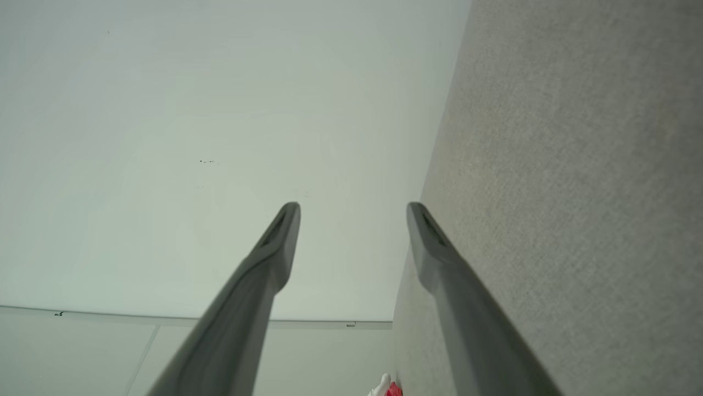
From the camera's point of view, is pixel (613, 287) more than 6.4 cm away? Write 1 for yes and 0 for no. 1
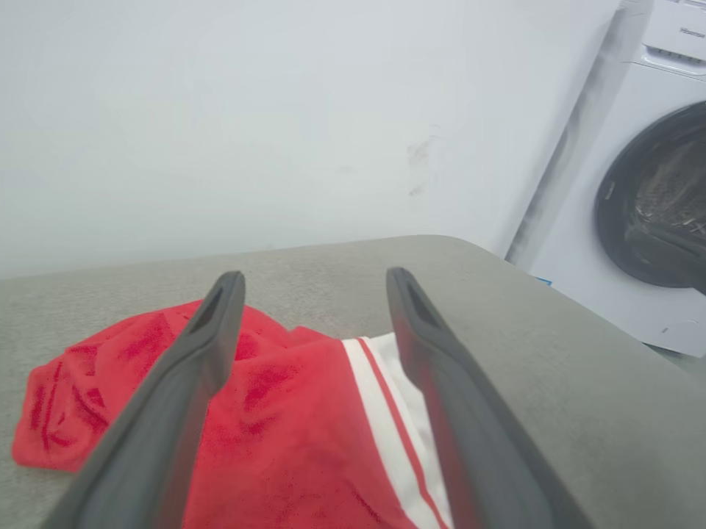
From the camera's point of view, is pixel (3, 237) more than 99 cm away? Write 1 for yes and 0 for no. 0
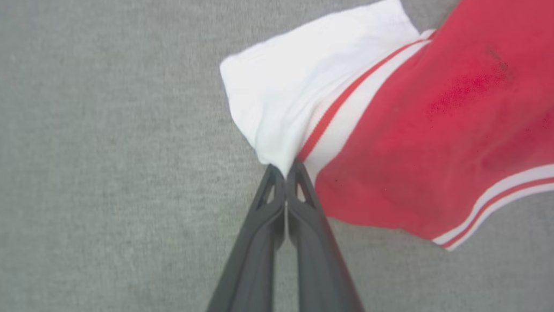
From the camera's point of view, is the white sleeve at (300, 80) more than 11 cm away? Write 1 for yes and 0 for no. 1
